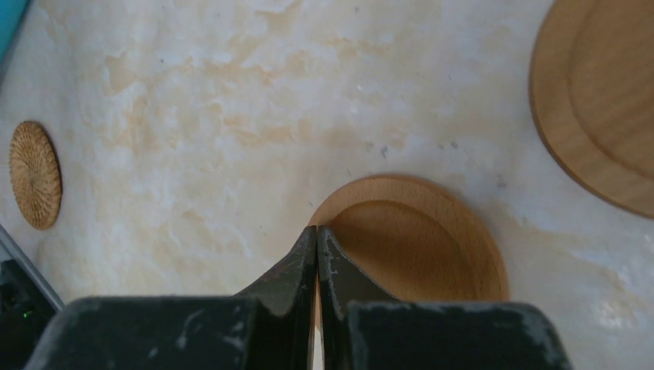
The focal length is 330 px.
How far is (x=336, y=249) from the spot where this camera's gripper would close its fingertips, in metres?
0.04

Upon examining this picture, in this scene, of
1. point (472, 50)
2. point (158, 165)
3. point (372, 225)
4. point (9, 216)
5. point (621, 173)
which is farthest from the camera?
point (9, 216)

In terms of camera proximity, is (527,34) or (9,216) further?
(9,216)

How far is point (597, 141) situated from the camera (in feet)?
0.33

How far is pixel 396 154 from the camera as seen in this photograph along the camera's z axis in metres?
0.14

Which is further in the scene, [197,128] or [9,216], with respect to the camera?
[9,216]

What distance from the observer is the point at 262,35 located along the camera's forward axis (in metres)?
0.17

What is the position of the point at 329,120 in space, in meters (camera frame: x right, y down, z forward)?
(0.001, -0.030, 0.152)

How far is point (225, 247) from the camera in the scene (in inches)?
7.79

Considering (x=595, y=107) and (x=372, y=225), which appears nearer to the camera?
(x=595, y=107)

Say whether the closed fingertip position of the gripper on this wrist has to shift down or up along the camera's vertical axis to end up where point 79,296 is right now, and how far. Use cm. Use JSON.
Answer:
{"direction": "down", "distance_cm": 8.3}

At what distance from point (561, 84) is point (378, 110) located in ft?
0.21

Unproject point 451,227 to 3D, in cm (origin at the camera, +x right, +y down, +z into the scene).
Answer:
(4.6, 1.5, 12.4)

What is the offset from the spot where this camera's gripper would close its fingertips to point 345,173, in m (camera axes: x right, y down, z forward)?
(0.012, -0.027, 0.002)

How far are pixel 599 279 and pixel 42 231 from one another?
0.45m

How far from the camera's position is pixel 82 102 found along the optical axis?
0.887 feet

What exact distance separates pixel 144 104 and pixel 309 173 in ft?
0.47

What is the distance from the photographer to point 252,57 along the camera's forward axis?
0.17 meters

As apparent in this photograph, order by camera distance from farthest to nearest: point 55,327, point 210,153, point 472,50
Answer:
1. point 210,153
2. point 472,50
3. point 55,327

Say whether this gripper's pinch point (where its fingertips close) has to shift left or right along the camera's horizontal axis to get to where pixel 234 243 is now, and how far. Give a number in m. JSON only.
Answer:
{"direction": "left", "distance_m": 0.050}

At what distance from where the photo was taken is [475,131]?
0.12 metres

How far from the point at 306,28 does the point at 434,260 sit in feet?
0.38

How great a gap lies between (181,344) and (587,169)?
11.9 cm

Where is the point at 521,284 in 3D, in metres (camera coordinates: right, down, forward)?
(0.070, 0.035, 0.118)

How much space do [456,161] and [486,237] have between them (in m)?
0.03

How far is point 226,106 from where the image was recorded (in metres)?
0.19

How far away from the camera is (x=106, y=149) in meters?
0.26
